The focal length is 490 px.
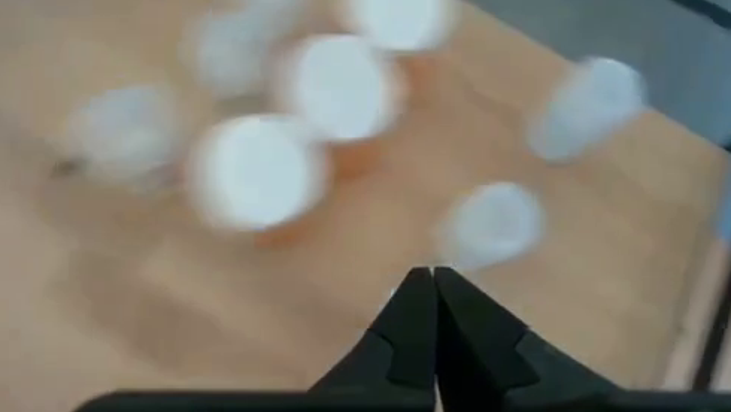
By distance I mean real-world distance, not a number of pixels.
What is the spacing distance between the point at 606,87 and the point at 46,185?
389mm

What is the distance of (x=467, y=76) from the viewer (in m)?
0.272

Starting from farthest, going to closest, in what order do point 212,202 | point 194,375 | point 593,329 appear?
point 194,375 > point 593,329 > point 212,202

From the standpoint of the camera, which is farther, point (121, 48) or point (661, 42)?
point (661, 42)

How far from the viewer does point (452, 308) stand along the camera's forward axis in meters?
0.085

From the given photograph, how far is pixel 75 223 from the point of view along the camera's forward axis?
370mm

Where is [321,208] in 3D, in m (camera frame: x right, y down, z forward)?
(-0.022, 0.001, 0.244)

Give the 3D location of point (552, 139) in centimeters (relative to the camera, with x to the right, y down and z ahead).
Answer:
(9.8, -3.5, 24.9)

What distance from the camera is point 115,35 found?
255 mm

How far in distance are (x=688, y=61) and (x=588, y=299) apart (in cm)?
134.3

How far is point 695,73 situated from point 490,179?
134.1 centimetres

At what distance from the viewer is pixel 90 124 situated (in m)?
0.241

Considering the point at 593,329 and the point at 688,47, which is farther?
the point at 688,47

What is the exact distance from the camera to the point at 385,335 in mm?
74

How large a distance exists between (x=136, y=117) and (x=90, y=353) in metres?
0.201

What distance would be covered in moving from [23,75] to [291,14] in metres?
0.138

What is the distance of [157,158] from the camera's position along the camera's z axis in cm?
24.1

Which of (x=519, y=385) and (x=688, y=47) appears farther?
(x=688, y=47)

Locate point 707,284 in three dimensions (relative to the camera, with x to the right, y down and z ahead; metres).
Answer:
(0.192, 0.044, 0.263)

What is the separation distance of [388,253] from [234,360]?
0.601 feet

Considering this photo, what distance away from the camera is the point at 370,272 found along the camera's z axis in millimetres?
238

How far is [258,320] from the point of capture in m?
0.368

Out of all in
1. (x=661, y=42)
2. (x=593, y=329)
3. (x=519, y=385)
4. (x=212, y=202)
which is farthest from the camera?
(x=661, y=42)
